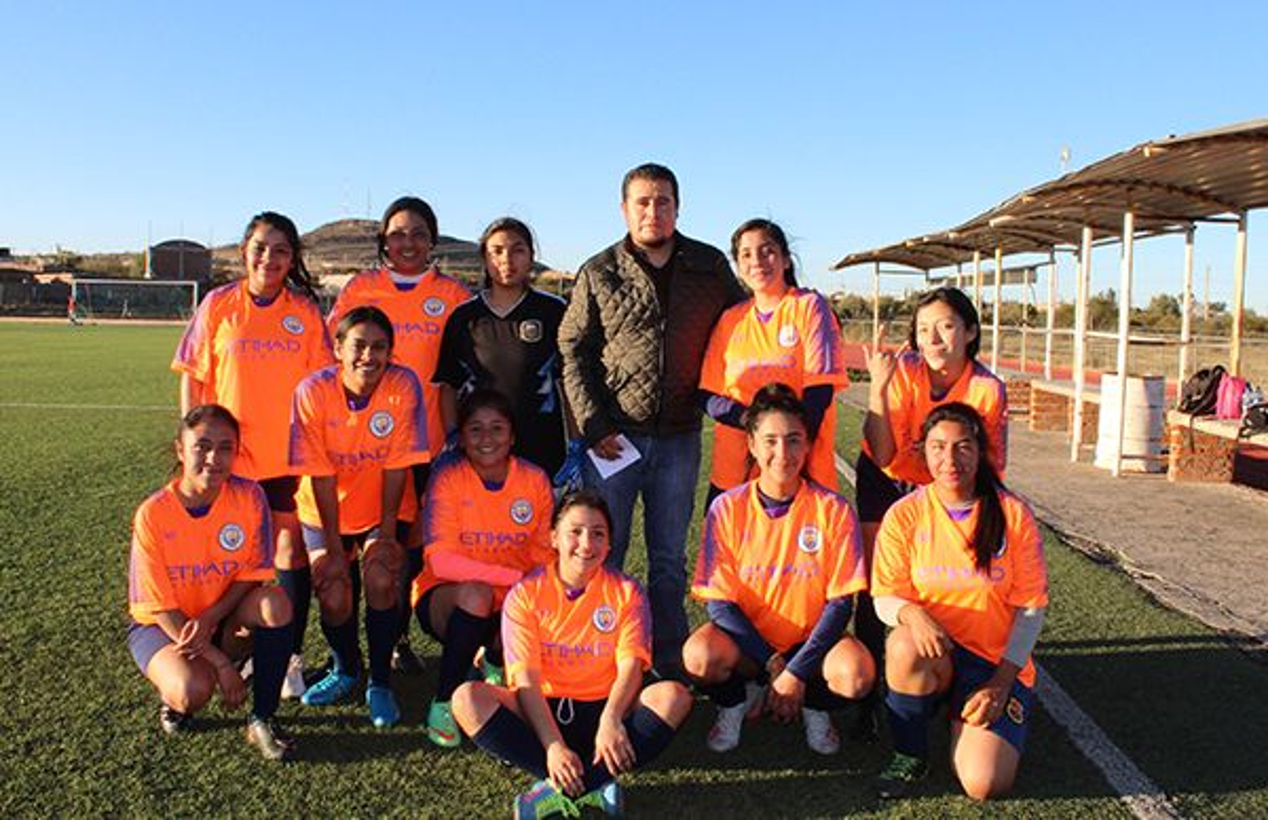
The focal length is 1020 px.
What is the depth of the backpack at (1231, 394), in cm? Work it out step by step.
Edge pixels: (1232, 374), (1227, 420)
Physical size: about 38.0 cm
Size in pixels = sqrt((1232 - 1227)^2 + (420 - 374)^2) = 46 px
Distance = focal length * physical size / size in pixels = 1020 * 38.0 / 46 = 842.6 cm
